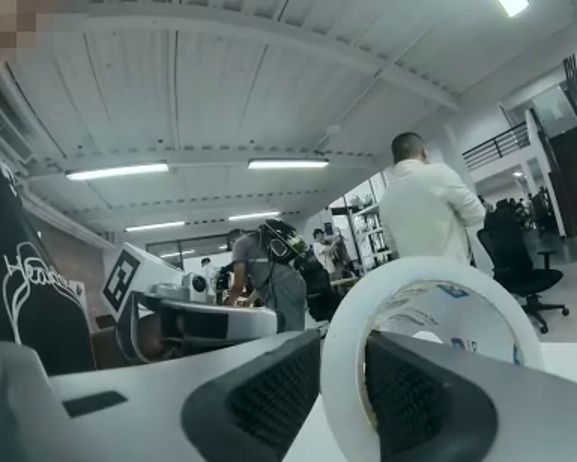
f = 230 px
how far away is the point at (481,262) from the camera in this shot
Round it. Roughly 2.0 meters
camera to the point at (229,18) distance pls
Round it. Roughly 1.1 meters
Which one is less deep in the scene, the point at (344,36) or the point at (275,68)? The point at (344,36)
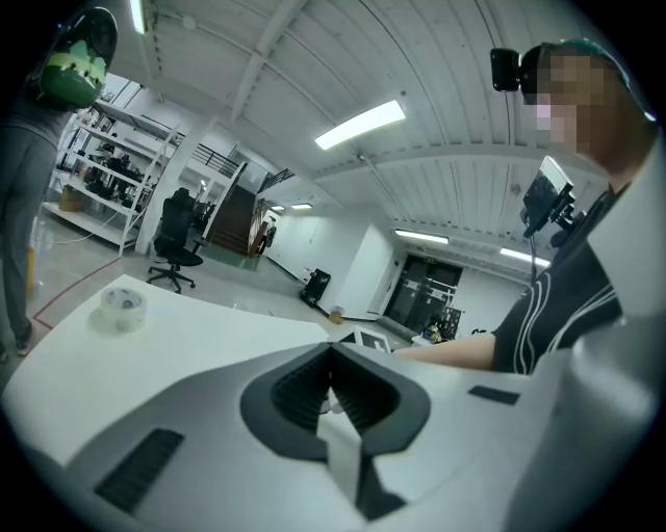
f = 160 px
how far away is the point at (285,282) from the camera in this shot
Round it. Roughly 3.1 meters
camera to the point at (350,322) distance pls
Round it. Roughly 3.1 meters
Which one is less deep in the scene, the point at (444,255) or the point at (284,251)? The point at (444,255)
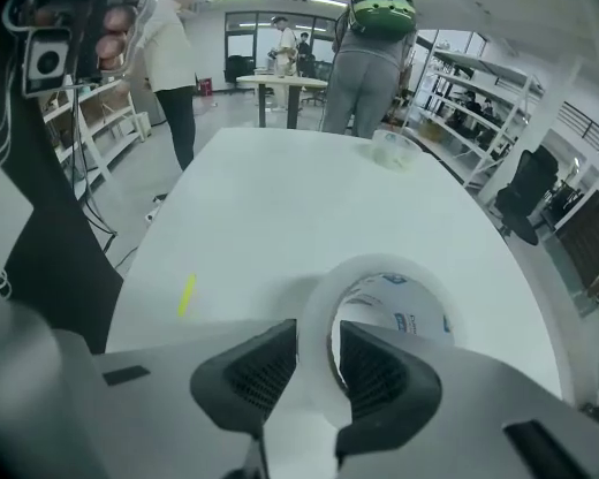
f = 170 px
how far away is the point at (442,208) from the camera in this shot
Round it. Roughly 0.2 meters
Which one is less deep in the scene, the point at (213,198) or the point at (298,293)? The point at (298,293)
